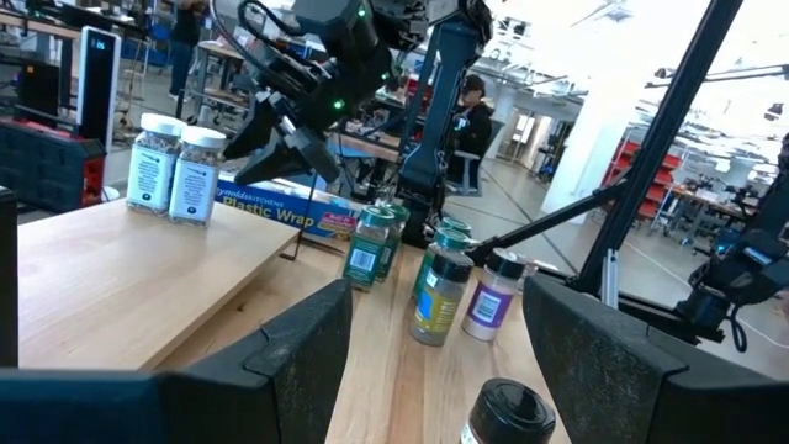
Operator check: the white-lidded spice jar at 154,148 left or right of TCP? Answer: left
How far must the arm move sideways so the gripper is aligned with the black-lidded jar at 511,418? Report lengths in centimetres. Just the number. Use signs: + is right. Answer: +5.2
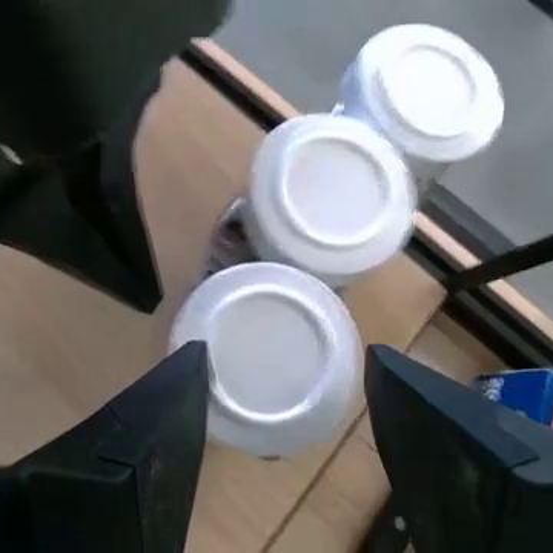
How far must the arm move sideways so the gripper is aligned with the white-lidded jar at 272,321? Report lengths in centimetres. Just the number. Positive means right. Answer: -0.3
